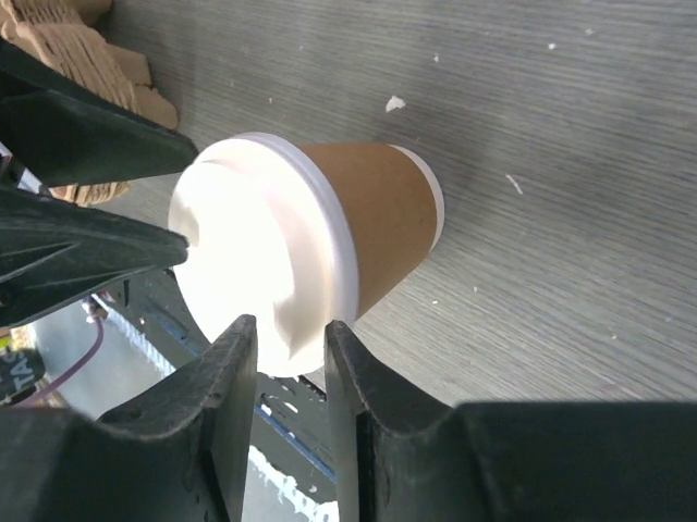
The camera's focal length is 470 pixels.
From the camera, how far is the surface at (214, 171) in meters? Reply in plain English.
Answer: Roughly 0.150 metres from the viewpoint.
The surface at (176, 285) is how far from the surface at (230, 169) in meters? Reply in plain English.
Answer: ~0.285 metres
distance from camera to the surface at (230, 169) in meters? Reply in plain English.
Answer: It's 0.147 metres away.
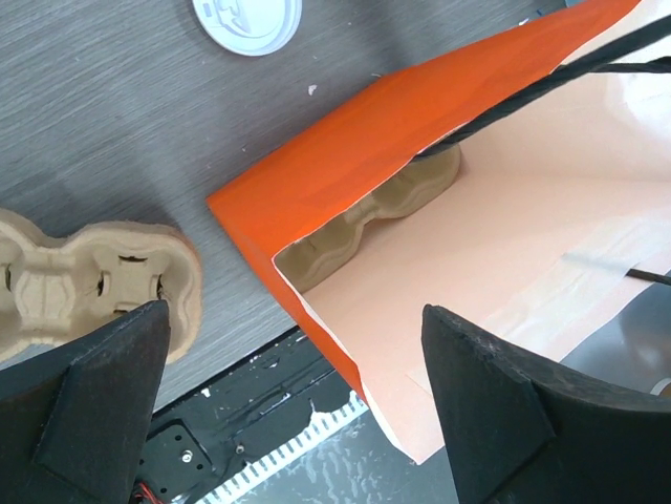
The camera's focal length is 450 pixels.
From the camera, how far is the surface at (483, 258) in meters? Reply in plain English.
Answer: Roughly 0.301 metres from the viewpoint.
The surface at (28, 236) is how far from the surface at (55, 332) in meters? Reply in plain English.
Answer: ~0.072 metres
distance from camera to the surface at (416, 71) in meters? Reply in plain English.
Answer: It's 0.338 metres away.
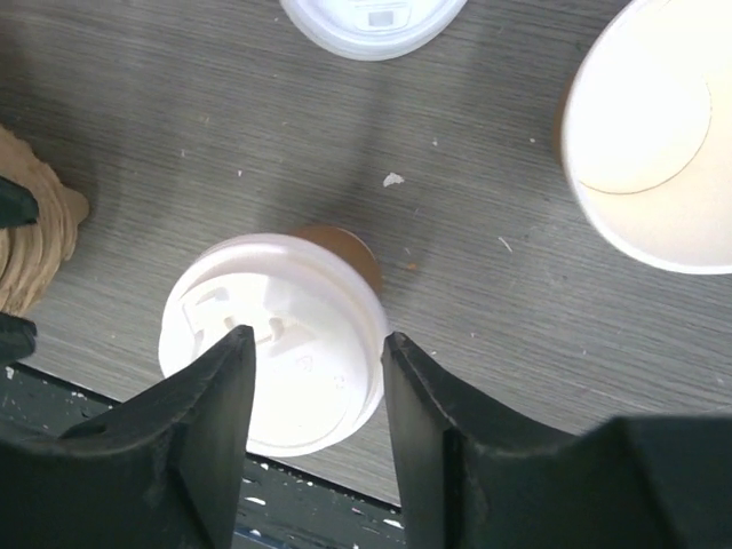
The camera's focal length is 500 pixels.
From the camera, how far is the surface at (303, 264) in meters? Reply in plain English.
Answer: Roughly 0.168 metres from the viewpoint.
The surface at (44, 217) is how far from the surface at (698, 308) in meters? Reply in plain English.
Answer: ~0.319 metres
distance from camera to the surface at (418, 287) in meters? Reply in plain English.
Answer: It's 0.268 metres away.
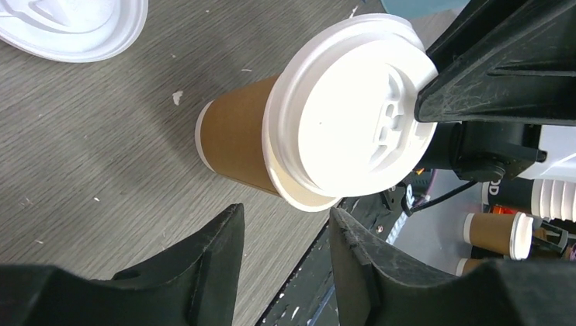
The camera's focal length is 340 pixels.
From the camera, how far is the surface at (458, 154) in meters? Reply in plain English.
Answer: Roughly 0.392 metres from the viewpoint.
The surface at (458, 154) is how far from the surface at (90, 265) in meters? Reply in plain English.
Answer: ~0.380 metres
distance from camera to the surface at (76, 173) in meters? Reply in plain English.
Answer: It's 0.189 metres away.
